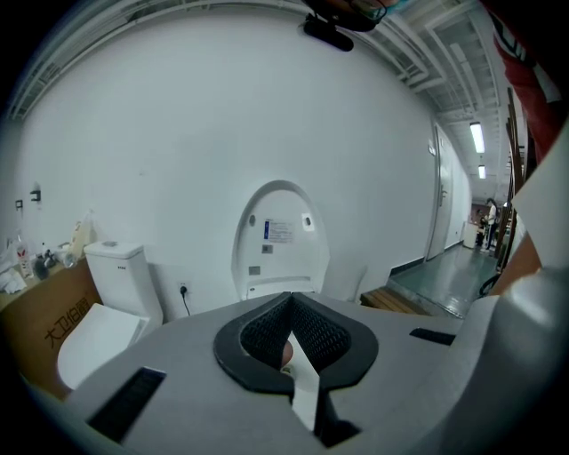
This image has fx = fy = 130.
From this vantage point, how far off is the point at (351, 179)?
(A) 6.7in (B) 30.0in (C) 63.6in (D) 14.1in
B
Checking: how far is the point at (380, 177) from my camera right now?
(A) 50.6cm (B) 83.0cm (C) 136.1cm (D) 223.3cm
B
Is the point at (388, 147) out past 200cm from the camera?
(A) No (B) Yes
A
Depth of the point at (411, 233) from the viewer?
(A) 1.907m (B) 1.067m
B
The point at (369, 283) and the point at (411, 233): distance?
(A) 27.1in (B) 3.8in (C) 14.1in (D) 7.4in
A
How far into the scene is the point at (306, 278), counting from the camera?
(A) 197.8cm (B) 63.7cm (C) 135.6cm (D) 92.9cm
B
